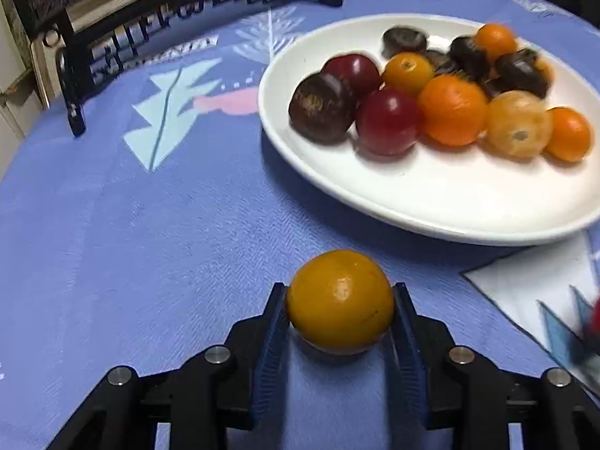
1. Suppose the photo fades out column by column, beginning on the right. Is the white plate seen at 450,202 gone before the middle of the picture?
Yes
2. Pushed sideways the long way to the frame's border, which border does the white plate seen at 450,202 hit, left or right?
Left
